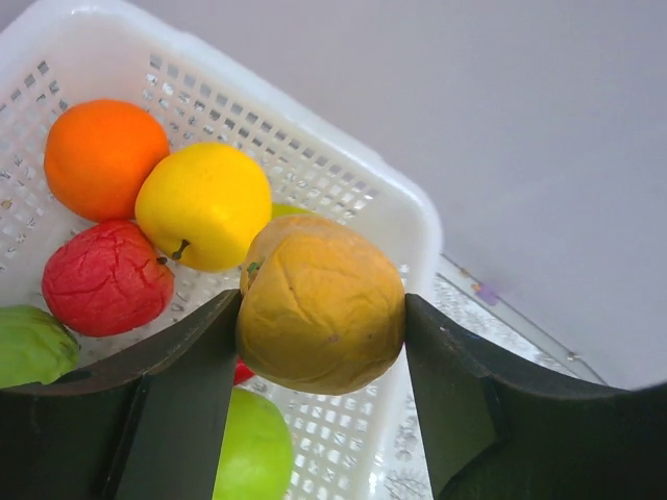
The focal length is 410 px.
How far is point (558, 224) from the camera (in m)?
0.33
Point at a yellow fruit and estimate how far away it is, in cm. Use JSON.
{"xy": [320, 325], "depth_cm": 11.3}
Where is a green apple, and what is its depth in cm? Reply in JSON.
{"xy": [255, 463], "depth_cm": 21.9}
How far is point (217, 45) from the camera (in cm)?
32.2
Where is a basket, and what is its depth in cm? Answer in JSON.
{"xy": [70, 52], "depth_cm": 22.6}
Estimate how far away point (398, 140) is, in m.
0.33
